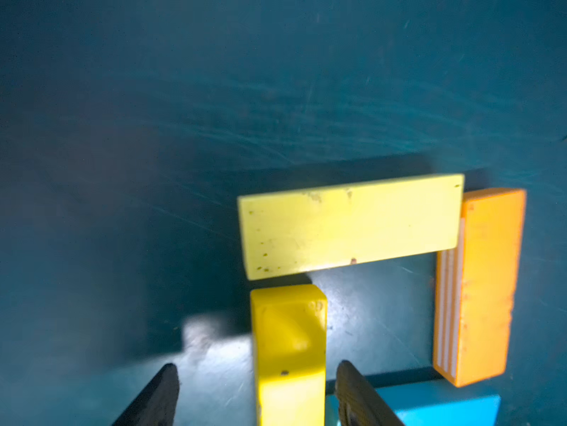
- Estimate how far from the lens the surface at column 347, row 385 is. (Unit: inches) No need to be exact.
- 3 in
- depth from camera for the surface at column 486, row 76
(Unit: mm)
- 115 mm
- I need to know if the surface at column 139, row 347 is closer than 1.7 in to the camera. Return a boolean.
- false
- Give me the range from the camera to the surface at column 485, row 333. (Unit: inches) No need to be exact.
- 5 in
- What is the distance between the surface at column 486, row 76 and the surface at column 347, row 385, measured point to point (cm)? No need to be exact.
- 13 cm
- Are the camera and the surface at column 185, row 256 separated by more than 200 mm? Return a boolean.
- false
